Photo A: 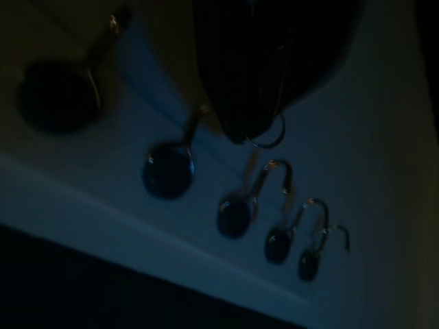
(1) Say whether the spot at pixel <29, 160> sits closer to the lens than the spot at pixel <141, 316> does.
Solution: Yes.
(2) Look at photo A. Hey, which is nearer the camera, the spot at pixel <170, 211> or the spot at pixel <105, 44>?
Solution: The spot at pixel <105, 44>.
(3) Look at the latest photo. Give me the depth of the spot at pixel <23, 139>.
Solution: Roughly 3 inches.
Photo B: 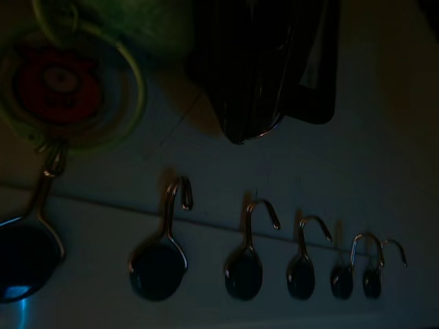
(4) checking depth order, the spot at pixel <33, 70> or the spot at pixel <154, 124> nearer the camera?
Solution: The spot at pixel <33, 70>.
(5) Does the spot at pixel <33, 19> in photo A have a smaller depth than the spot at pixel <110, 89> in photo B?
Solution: Yes.
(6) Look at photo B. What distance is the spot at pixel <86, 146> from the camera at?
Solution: Roughly 4 inches.
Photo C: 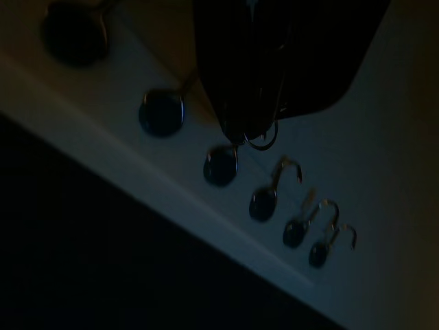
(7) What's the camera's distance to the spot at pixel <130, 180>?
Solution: Roughly 5 inches.
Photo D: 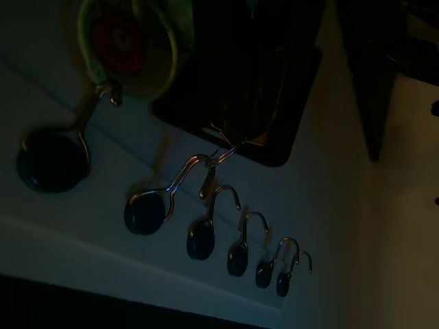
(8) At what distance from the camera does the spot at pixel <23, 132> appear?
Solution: Roughly 4 inches.
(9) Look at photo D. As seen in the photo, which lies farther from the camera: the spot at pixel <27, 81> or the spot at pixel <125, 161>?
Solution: The spot at pixel <125, 161>.
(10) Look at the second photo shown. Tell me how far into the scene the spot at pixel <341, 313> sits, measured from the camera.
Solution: Roughly 7 inches.
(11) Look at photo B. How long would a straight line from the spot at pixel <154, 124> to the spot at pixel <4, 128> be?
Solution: Roughly 2 inches.
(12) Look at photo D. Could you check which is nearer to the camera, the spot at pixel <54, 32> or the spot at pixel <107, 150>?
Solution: The spot at pixel <54, 32>.
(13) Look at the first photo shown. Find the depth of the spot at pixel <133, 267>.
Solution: Roughly 4 inches.
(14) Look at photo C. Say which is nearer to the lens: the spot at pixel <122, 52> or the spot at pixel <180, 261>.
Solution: The spot at pixel <122, 52>.
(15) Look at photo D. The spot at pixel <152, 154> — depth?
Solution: Roughly 6 inches.
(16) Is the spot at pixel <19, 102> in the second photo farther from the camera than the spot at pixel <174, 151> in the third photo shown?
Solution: No.
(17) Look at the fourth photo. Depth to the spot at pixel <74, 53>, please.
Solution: Roughly 5 inches.
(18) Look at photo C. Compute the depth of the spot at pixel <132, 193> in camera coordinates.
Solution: Roughly 5 inches.
